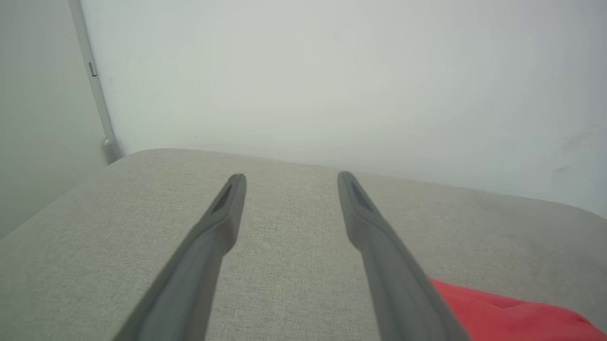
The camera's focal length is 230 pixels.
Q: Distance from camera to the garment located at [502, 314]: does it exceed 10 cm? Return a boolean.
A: true
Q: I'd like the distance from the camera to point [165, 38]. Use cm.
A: 58.7 cm
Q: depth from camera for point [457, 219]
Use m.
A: 0.383 m
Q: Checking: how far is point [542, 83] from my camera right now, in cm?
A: 55.6 cm
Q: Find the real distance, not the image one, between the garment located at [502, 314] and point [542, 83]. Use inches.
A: 25.1 in
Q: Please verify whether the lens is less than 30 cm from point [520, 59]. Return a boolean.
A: false
